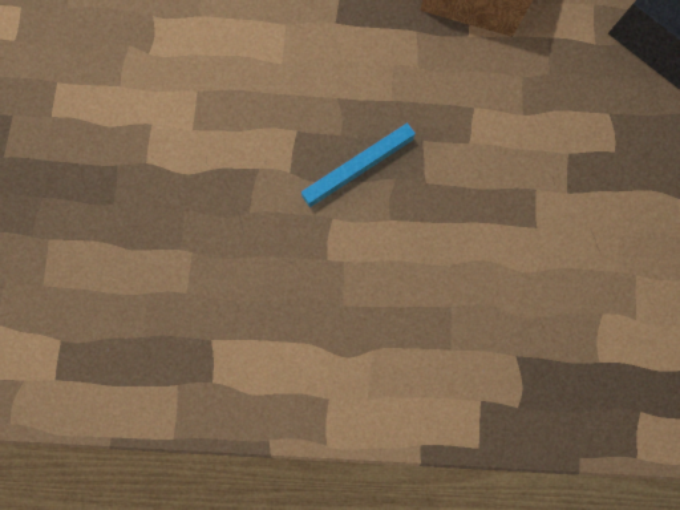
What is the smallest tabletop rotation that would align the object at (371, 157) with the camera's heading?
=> about 51 degrees
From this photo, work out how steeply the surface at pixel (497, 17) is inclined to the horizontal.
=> about 90 degrees
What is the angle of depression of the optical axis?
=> about 78 degrees
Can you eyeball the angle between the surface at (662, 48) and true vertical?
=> about 0 degrees
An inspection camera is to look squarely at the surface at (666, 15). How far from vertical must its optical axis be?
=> about 0 degrees
